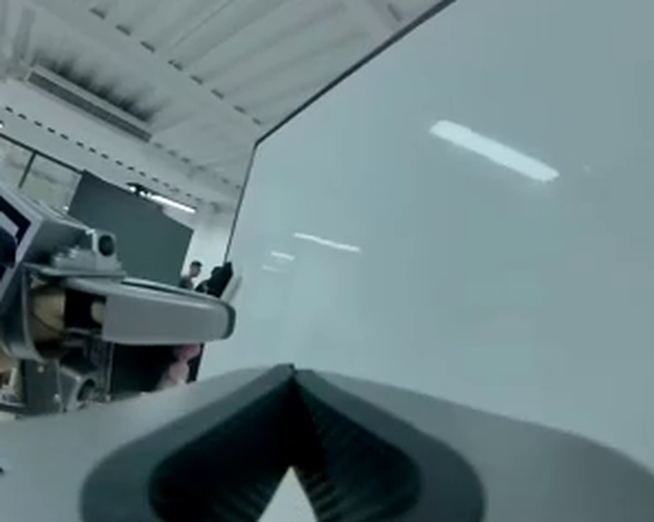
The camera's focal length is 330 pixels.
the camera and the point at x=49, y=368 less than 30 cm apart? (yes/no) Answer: yes
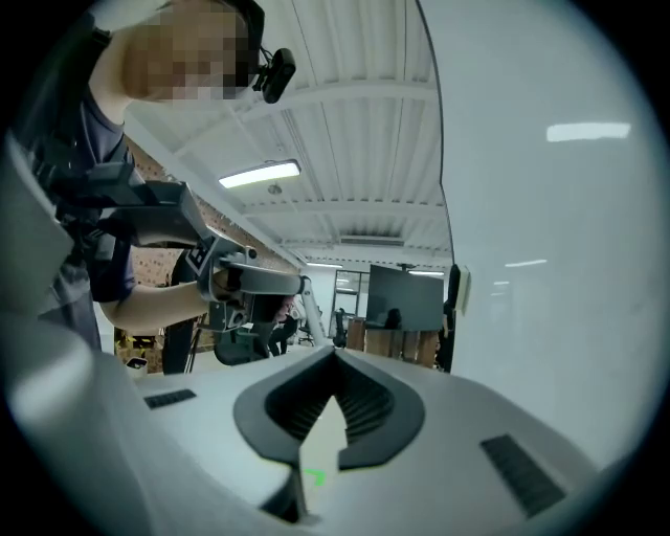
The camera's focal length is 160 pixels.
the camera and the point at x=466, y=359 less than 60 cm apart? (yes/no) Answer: yes
